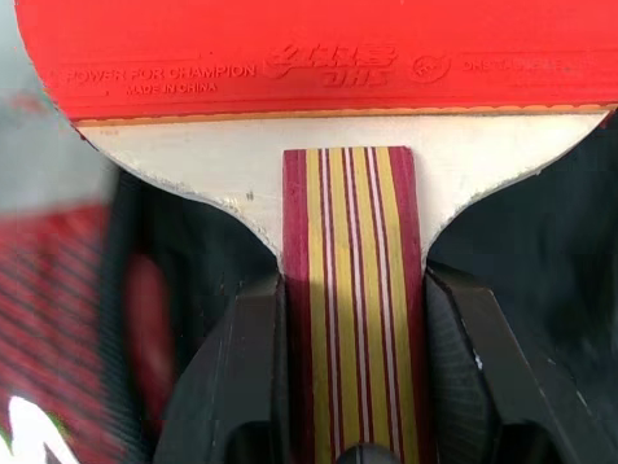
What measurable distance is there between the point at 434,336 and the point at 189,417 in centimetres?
4.0

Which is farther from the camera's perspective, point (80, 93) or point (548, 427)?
point (80, 93)

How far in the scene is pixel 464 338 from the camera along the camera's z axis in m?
0.068

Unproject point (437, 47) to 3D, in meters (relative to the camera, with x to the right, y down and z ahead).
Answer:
(0.027, -0.039, 0.106)

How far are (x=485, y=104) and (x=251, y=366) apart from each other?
0.246 ft

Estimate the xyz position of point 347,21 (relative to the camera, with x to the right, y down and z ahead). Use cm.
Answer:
(0.8, -4.4, 10.5)

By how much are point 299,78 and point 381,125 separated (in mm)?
20

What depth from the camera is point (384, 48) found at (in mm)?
106

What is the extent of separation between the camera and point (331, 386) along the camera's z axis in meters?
0.079

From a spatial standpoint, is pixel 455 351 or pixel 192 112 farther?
pixel 192 112

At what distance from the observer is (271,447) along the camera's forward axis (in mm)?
61

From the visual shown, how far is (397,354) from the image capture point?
8.2 cm

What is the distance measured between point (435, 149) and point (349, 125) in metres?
0.019

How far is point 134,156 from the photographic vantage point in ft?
0.345

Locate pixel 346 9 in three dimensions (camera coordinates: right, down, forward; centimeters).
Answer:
(0.8, -4.6, 10.5)

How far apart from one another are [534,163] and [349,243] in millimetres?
46

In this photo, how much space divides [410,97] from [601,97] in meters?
0.042

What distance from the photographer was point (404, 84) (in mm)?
106

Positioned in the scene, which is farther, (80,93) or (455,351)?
(80,93)

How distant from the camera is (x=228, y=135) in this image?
105 millimetres

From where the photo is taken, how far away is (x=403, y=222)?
3.68 inches
